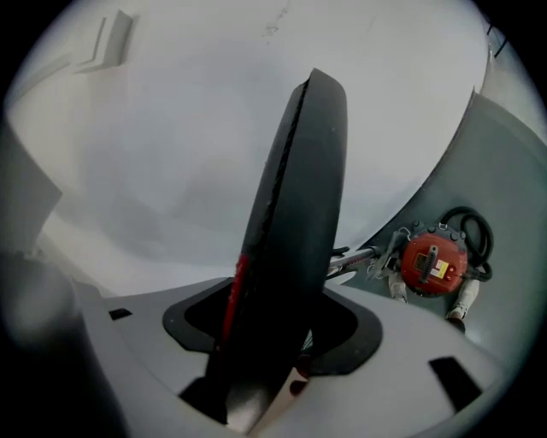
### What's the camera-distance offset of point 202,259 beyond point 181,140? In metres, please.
about 0.280 m

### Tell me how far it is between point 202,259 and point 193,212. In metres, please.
about 0.254 m

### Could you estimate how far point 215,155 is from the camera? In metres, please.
about 0.216 m

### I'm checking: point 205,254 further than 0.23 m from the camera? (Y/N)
Y

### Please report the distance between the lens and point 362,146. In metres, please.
about 0.265 m

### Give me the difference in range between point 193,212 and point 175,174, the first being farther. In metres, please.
about 0.079 m

